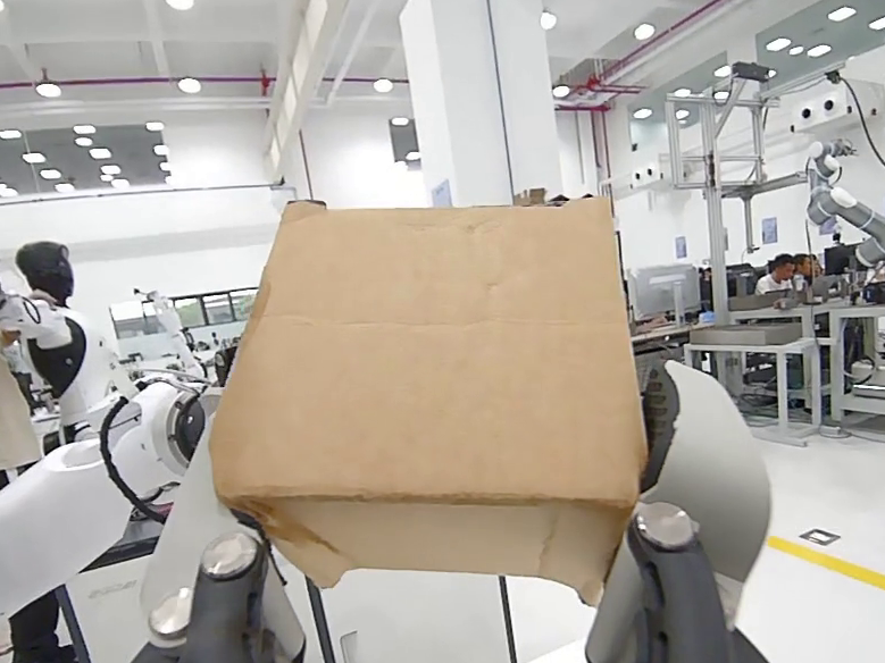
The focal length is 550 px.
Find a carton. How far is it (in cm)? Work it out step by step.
Position in the image: (431, 400)
Edge pixels: (222, 400), (639, 400)
Apparent size = 639 - 222 = 417 px
Physical size ~ 7.9 cm
Distance = focal length * physical size / apparent size = 550 * 7.9 / 417 = 10.4 cm
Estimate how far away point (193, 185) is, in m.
6.29
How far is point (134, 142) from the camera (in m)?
6.05
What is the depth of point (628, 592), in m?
0.09
